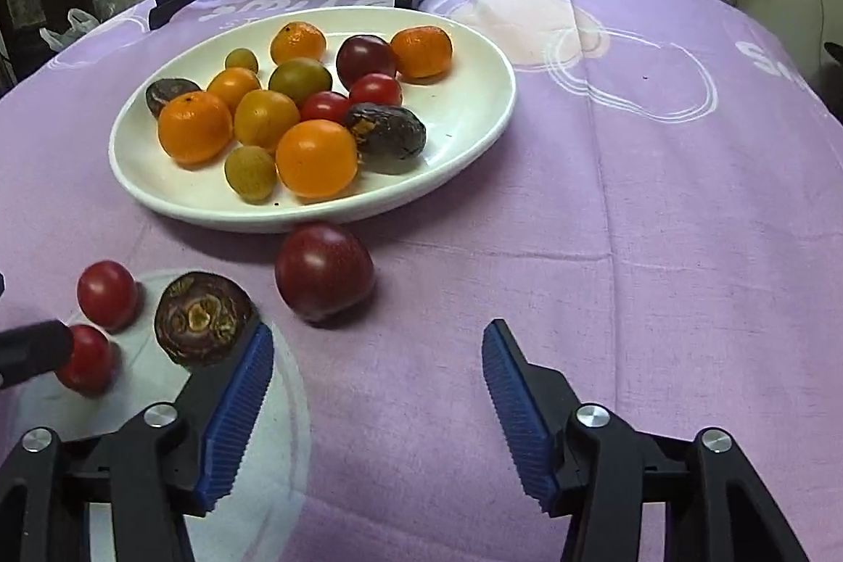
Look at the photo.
If someone pokes the right side of the dark wrinkled fruit at (382, 128) from the camera's perspective, does it slide closer or farther with respect to the red tomato at (108, 292)?
Answer:
closer
If you read the photo like a line of Hebrew text, does the purple cloth at (672, 227) come before or after the middle?
Answer:
before
Which side edge, right or left, could the red tomato at (108, 292) reach with the shorter sideways trip?
Answer:
left
If you swept your gaze across the photo from one side edge to the other, which edge, left or right, should you start from to reach the purple cloth at (672, 227) as early as possible?
Answer:
right
